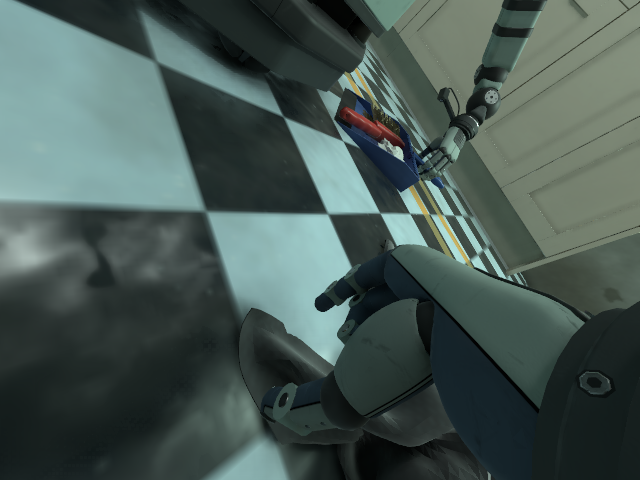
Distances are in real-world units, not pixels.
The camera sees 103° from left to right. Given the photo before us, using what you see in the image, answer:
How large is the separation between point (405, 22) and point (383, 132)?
3.935ft

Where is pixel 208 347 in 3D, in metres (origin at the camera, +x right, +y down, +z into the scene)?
(-0.064, 0.062, 0.145)

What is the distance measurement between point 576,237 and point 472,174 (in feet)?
1.546

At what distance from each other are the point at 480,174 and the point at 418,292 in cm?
138.6

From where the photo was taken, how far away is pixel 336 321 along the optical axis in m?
0.228

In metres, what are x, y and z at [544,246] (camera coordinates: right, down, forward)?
(0.919, 0.027, 1.037)

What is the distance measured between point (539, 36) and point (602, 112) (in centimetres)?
39.1

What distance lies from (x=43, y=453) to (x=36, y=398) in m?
0.019

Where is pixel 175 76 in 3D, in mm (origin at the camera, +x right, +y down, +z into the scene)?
(-131, -148, 230)

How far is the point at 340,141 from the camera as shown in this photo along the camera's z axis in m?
0.444

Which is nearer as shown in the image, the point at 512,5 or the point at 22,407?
the point at 22,407

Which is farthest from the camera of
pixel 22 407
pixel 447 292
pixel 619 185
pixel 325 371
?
pixel 619 185

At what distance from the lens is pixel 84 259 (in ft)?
0.409

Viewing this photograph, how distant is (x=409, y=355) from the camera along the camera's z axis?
7.0cm

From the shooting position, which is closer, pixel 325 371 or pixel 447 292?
pixel 447 292

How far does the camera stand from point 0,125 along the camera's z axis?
126mm

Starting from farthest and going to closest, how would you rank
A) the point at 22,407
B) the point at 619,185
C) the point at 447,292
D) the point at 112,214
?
the point at 619,185, the point at 112,214, the point at 22,407, the point at 447,292

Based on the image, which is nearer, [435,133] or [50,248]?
[50,248]

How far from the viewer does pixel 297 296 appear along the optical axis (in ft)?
0.688

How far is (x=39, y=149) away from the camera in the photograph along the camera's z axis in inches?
5.22

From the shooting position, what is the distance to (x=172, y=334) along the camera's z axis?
0.446 feet

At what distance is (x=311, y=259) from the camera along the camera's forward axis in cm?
24.4

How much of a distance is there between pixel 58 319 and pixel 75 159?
90 millimetres
